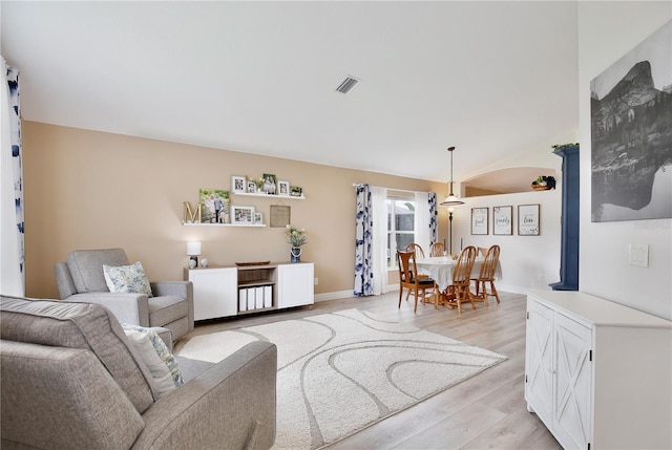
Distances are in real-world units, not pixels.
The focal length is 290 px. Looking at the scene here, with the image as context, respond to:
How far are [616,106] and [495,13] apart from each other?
1.24m

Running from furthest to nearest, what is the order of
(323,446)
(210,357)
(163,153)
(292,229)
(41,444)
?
(292,229), (163,153), (210,357), (323,446), (41,444)

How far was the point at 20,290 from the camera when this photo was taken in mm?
2314

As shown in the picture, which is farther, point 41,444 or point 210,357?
point 210,357

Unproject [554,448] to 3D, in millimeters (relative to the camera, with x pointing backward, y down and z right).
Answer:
(-1604, 1231, 1205)

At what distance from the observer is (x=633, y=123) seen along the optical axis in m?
1.53

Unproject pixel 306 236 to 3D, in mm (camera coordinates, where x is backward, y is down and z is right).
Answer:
(-4793, 190, -492)

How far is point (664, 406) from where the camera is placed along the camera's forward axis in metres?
1.27

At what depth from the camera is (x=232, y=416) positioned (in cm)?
115

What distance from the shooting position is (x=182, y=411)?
933 millimetres

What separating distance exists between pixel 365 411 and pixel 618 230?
1.85 m

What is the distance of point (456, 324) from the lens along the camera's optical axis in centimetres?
372

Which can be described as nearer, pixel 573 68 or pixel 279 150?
pixel 573 68

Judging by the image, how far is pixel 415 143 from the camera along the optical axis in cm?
459

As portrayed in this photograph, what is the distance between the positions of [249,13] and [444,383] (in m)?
3.14

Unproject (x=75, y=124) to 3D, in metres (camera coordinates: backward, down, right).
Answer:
(-3.22, -1.12, -2.89)

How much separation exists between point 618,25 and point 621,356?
180 centimetres

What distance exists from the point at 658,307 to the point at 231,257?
163 inches

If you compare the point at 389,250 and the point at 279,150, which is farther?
the point at 389,250

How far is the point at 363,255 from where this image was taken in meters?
5.30

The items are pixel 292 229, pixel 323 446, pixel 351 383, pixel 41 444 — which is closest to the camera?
pixel 41 444

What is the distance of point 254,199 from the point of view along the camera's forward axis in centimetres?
437

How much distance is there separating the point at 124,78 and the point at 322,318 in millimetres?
3362
